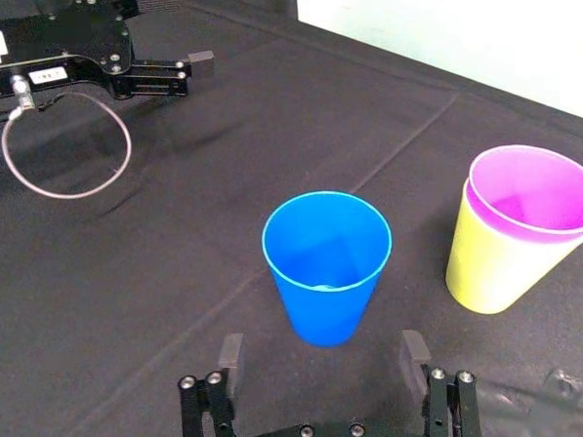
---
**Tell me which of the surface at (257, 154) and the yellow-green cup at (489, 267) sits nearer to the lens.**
yellow-green cup at (489, 267)

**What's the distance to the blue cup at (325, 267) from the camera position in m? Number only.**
0.251

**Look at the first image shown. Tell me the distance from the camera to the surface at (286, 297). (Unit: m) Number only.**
0.198

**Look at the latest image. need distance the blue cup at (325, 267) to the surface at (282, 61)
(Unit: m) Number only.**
0.338

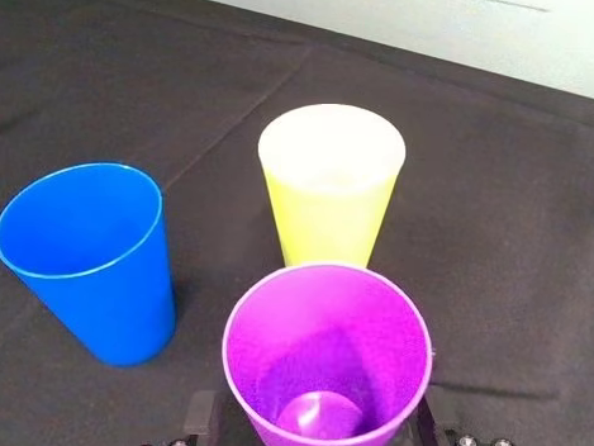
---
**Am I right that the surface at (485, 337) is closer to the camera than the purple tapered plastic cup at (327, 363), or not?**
Nope

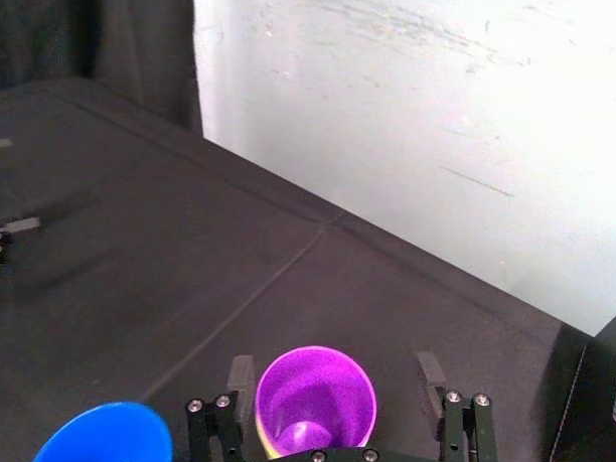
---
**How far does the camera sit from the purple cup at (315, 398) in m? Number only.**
0.256

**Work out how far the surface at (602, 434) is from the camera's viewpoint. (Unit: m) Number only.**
0.230

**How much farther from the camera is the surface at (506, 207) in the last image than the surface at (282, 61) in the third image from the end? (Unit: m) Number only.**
0.134

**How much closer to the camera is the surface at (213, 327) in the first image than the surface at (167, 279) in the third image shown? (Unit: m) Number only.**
0.131

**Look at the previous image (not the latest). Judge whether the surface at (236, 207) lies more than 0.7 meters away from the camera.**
Nope

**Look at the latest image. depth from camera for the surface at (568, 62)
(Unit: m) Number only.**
0.488

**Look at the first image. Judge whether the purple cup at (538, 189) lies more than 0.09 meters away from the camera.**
Yep

